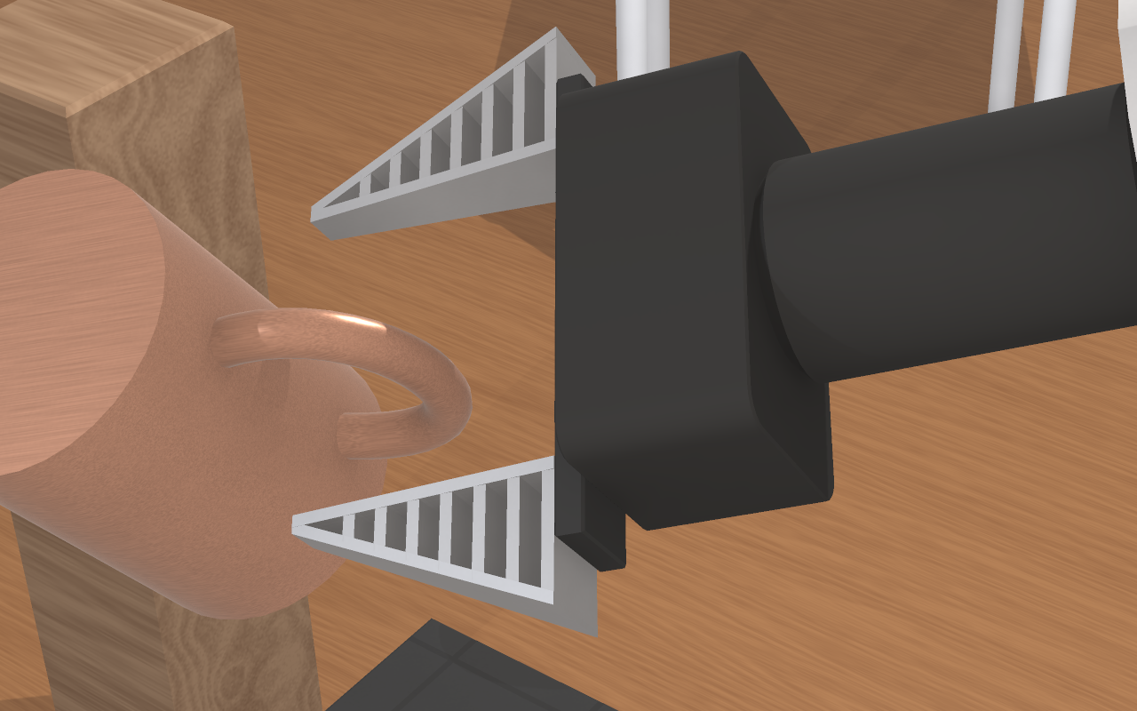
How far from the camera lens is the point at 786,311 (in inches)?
15.45

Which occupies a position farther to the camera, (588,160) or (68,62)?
(68,62)

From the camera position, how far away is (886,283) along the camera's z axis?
1.264ft

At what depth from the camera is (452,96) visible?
2538mm

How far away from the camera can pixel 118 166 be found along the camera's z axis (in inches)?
51.06

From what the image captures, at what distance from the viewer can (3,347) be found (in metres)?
0.43

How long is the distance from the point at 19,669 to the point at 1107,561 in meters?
0.89

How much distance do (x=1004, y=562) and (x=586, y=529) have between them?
1.50 meters

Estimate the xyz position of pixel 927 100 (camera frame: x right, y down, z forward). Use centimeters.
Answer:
(40.5, -28.7, 249.5)

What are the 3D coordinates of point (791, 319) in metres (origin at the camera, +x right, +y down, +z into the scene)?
(0.039, -0.006, 0.393)

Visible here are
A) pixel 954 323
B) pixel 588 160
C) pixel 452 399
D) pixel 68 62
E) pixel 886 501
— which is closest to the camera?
pixel 954 323

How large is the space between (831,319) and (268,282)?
6.140ft

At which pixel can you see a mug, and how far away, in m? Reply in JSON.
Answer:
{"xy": [187, 401], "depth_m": 0.425}

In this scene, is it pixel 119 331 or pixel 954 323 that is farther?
pixel 119 331

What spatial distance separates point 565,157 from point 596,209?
14 mm

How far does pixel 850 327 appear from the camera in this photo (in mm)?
391

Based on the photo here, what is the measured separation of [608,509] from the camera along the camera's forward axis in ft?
1.34

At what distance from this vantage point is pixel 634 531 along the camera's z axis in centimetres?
189.0
